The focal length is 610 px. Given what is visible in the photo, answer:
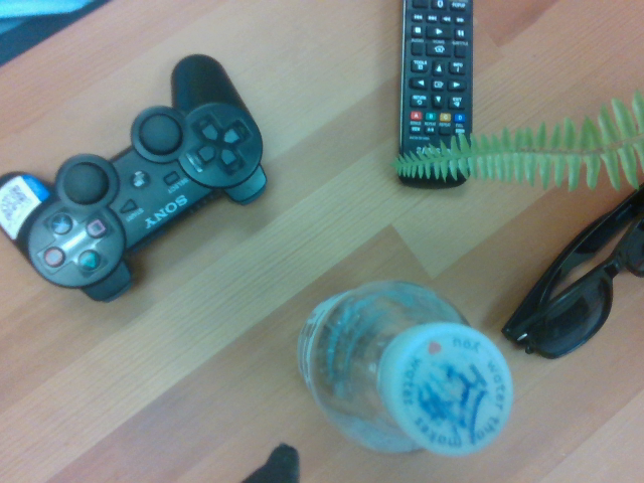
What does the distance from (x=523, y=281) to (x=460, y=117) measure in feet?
0.373

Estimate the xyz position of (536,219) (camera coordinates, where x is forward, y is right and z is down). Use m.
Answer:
(0.406, 0.141, -0.010)

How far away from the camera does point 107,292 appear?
329 mm

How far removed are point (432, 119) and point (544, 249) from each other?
0.373ft

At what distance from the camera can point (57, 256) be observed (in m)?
0.311

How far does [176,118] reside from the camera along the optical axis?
0.325 metres

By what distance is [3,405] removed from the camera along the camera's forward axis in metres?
0.344

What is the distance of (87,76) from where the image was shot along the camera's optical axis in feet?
1.250

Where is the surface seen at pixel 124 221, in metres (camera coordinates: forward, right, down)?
(0.328, -0.106, -0.007)

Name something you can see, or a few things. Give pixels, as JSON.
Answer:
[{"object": "bottle", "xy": [404, 382]}]

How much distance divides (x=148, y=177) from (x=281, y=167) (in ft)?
0.298

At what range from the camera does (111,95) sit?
38.1 centimetres

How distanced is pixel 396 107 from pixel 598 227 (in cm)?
15.2

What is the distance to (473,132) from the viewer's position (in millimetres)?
412

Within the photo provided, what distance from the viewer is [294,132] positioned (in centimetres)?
39.4
